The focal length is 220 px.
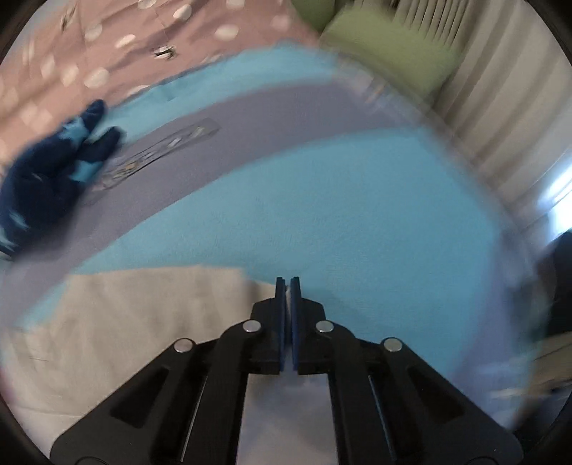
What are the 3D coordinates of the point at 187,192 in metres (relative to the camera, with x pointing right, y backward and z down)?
(-0.081, -0.165, -0.028)

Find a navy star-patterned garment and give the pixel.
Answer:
[47, 172]

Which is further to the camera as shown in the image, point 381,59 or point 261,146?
point 381,59

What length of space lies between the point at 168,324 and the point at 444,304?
0.219 meters

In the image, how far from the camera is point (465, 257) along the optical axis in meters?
0.193

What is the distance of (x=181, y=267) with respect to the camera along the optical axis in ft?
0.426

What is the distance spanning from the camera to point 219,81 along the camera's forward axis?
1.135 feet

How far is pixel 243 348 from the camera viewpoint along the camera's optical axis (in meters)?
0.065

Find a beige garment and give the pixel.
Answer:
(143,322)

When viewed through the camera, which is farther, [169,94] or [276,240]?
[169,94]

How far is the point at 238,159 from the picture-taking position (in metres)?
0.188

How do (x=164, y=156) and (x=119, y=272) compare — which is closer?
(x=119, y=272)

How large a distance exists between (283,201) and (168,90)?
0.409 metres

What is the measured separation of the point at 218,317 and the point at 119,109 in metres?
0.484

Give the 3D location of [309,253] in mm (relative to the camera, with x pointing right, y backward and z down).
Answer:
(17, -155, 18)

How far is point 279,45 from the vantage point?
442 millimetres

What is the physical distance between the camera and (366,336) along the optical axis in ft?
0.430

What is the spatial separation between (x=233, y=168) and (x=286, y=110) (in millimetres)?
127

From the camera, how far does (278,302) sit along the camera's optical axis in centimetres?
9.6
